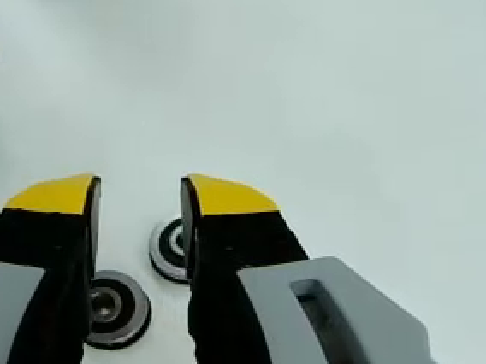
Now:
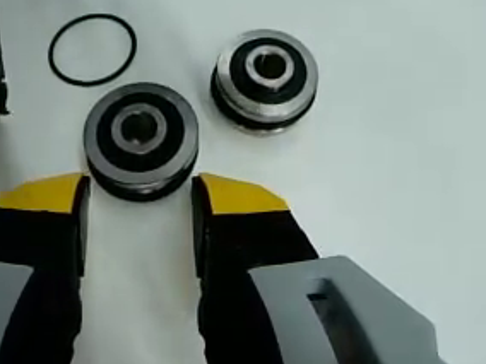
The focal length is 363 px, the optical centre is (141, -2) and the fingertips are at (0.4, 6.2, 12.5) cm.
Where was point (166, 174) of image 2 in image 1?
[129, 331]
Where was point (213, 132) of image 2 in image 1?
[160, 292]
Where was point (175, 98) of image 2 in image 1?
[124, 278]
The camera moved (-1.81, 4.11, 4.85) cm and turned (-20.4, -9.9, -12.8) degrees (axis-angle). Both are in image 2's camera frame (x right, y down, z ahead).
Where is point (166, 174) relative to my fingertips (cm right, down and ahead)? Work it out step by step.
Match in image 1: (129, 331)
Lens distortion: too large to triangulate
Depth by eye: about 11.1 cm
Right of the camera: about 0.9 cm
Down from the camera: about 5.9 cm
Offset = (right, down, depth) - fingertips = (0.9, 5.9, 11.1) - (0.4, 6.2, 12.5) = (0.5, -0.3, -1.4) cm
Between the fingers? yes
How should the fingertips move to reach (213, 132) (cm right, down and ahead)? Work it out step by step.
Match in image 1: (160, 292)
Lens distortion: too large to triangulate
Depth by eye: about 13.7 cm
Right of the camera: about 2.9 cm
Down from the camera: about 5.4 cm
Offset = (right, down, depth) - fingertips = (2.9, 5.4, 13.7) - (0.4, 6.2, 12.5) = (2.5, -0.8, 1.2) cm
Between the fingers? maybe
